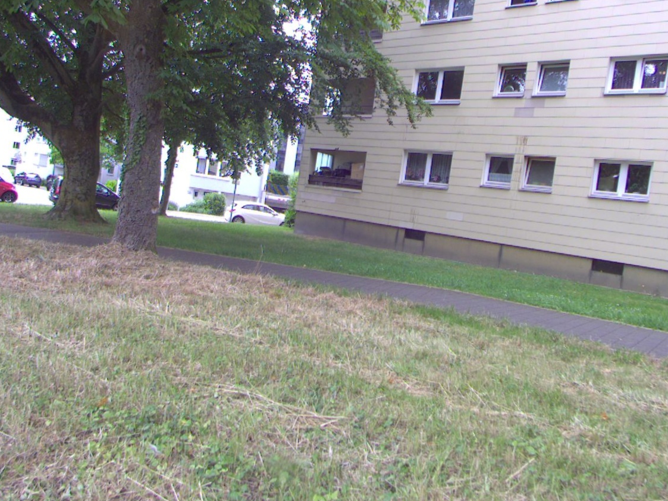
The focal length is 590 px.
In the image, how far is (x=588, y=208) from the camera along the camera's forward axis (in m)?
15.8

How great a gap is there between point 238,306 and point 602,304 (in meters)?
8.18

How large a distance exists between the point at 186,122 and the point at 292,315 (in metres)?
14.8

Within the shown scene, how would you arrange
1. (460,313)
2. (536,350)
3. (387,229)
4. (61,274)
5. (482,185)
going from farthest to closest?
(387,229) > (482,185) > (460,313) > (61,274) > (536,350)

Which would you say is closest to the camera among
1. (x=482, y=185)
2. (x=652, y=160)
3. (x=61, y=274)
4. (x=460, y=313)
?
(x=61, y=274)

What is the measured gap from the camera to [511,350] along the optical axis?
6.14 meters

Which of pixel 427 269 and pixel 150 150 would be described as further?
pixel 427 269

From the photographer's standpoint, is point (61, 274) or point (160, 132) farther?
point (160, 132)

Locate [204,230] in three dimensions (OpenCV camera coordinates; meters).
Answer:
(-4.52, -0.68, 20.44)

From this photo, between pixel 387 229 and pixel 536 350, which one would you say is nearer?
pixel 536 350

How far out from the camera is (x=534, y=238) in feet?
54.9

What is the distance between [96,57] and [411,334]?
541 inches

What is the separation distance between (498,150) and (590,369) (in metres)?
12.9

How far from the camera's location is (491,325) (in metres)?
7.31

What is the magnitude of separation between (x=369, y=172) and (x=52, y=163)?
186ft

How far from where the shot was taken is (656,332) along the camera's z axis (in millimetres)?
8901

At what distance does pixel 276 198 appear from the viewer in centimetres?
4946

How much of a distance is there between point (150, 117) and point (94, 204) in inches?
349

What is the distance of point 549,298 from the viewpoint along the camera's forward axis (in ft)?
35.8

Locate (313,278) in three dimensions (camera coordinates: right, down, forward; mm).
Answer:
(-359, 481, 10569)

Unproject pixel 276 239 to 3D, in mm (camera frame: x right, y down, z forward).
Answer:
(-1889, -363, 19331)

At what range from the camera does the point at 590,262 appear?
51.7 ft

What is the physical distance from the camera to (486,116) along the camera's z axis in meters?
17.8
